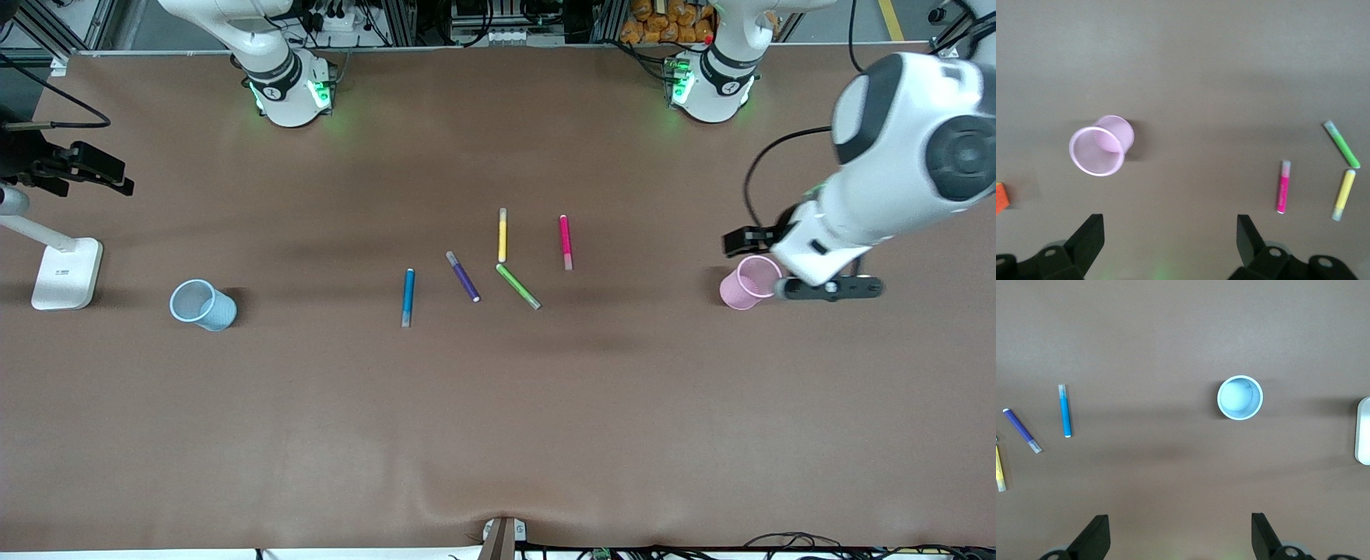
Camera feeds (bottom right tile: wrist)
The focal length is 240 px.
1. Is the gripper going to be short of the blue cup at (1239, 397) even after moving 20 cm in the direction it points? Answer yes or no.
yes
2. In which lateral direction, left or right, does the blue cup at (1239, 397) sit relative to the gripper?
right
